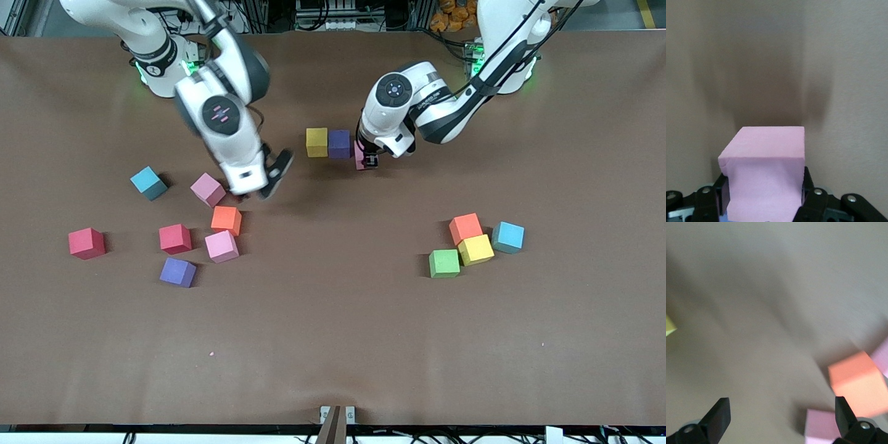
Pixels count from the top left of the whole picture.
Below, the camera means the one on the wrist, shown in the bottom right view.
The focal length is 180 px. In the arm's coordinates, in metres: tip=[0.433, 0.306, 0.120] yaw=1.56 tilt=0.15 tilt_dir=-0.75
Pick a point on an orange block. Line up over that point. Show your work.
Orange block: at (860, 383)
Going straight down, the gripper lands at: (795, 353)
Error right in the image ≈ 0.088 m
Error up in the image ≈ -0.017 m
Image right, in the arm's axes = (cos(yaw), sin(yaw)) = (cos(1.56), sin(1.56)) = (0.011, 1.000)
Image up, in the arm's axes = (-sin(yaw), cos(yaw)) = (-1.000, 0.011)
Move = error right * image right + error up * image up = 0.088 * (0.011, 1.000) + (-0.017) * (-1.000, 0.011) = (0.018, 0.088) m
New position = tip + move = (0.433, 0.306) + (0.018, 0.088) = (0.451, 0.394) m
Distance to move = sqrt(0.018^2 + 0.088^2) = 0.090 m
Already lined up (within 0.02 m)? 0.090 >= 0.02, so no
